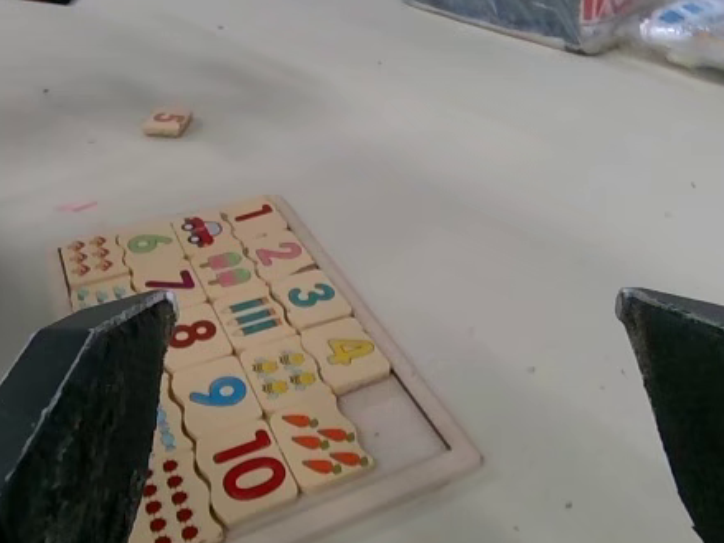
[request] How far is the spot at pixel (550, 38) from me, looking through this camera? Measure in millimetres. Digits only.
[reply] 593
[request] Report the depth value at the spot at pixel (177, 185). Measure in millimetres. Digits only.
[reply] 373
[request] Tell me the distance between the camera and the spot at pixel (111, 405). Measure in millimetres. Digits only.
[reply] 76
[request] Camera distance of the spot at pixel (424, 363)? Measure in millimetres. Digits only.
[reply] 267
